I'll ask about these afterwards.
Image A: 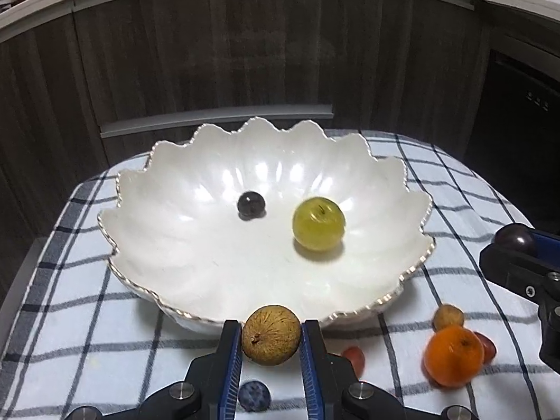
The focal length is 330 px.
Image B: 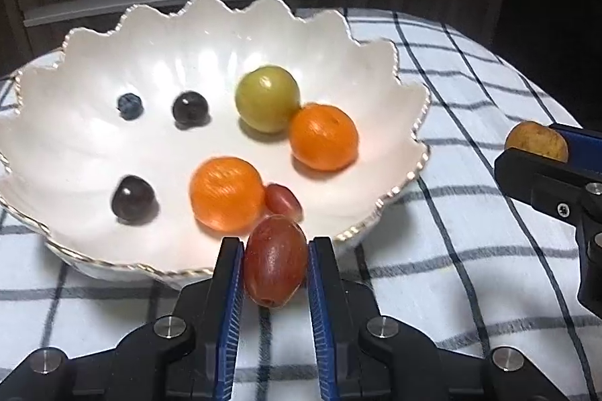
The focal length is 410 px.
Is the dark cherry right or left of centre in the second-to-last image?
right
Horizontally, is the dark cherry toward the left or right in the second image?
left
